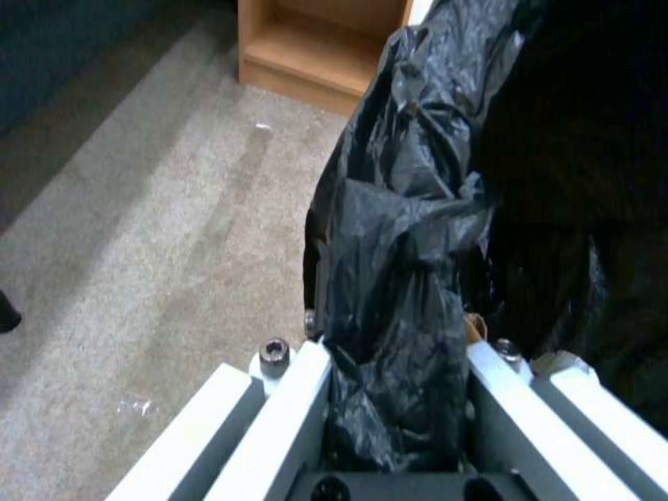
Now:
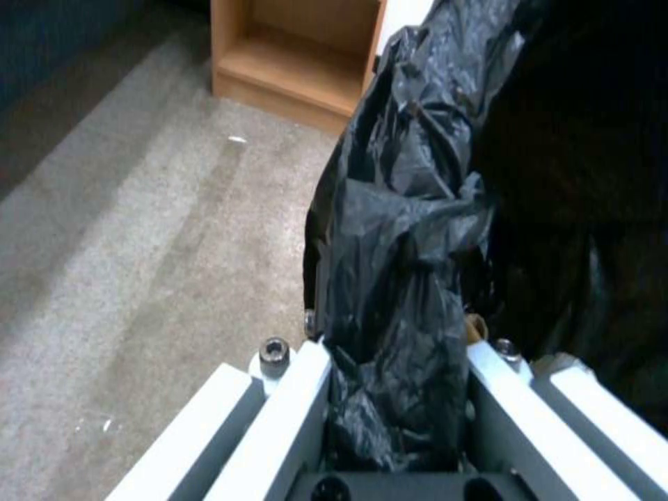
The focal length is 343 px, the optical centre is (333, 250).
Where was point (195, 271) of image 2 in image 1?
[226, 258]
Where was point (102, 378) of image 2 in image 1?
[139, 362]
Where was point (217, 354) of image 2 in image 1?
[248, 341]
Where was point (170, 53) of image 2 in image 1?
[196, 42]
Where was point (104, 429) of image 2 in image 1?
[143, 411]
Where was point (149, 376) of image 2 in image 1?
[184, 361]
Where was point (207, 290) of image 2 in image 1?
[237, 277]
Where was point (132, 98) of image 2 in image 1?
[161, 87]
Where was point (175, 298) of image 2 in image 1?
[207, 285]
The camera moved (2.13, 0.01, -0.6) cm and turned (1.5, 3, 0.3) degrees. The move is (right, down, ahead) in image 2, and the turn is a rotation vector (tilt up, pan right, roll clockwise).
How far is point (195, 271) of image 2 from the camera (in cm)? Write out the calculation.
Same point in image 1: (226, 258)
Lens distortion: small
With the camera's turn undone = (226, 258) rotated by (-1.5, -3, -0.3) degrees = (206, 268)
Parallax in x = 206 - 195 = 11 px
Pixels from centre = 206 - 333 = -127 px
Depth = (focal length * move right - pixels from centre * move ahead) / parallax = (343 * 2.13 - (-127) * (-0.6)) / 11 = (730.59 - 76.2) / 11 = 654.39 / 11 = 59.5 cm
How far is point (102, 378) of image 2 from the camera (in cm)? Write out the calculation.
Same point in image 1: (139, 362)
Lens distortion: small, but non-square pixels can throw off triangulation
Depth by eye ≈ 47.3 cm
